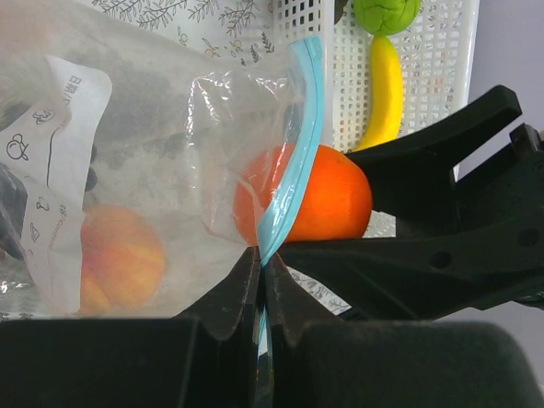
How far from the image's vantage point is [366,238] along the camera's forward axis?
17.3 centimetres

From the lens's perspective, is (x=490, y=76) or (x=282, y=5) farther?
(x=490, y=76)

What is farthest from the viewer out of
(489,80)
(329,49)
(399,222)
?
(489,80)

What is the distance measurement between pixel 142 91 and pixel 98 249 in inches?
5.39

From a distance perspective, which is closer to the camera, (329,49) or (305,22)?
(329,49)

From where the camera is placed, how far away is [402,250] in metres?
0.16

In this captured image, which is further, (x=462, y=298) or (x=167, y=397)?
(x=462, y=298)

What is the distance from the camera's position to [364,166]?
21.0 centimetres

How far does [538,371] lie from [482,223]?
0.73 meters

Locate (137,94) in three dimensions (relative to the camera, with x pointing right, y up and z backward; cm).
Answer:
(-11.1, 9.0, -29.7)

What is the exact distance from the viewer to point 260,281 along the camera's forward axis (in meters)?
0.11

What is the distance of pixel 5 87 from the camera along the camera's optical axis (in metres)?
0.24

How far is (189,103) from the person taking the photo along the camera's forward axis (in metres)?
0.33

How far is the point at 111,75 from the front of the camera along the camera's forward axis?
0.925ft

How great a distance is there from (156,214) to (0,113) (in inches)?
5.30

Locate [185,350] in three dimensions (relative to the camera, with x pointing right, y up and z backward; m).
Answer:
(-0.008, -0.013, -0.031)

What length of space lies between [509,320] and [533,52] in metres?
0.50

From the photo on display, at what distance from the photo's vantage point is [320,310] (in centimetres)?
8.2

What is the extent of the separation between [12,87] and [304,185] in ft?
0.77

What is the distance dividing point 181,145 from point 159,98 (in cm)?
4.4

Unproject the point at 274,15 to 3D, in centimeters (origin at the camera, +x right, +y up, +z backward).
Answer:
(0.3, 18.4, -35.5)

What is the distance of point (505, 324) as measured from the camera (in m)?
0.72

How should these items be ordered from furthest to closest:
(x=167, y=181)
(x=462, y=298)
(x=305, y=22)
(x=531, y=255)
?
(x=167, y=181) > (x=305, y=22) > (x=462, y=298) > (x=531, y=255)
